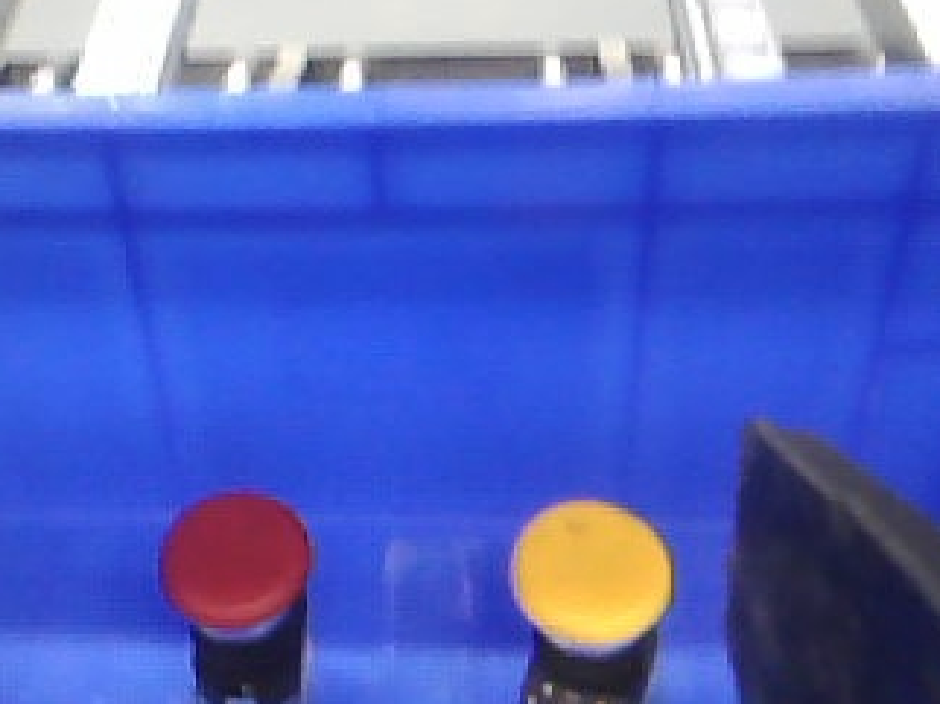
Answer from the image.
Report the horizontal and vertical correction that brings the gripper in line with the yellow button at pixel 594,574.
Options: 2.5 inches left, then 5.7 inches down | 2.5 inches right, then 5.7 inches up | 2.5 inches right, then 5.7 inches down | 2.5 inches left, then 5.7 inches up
2.5 inches right, then 5.7 inches down
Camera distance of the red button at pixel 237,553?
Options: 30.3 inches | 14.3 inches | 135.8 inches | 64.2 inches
14.3 inches
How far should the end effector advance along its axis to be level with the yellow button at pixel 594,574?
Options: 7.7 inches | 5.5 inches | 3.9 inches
7.7 inches
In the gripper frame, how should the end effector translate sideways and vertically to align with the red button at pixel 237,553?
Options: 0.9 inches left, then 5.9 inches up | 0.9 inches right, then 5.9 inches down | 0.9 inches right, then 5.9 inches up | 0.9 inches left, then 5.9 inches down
0.9 inches left, then 5.9 inches down
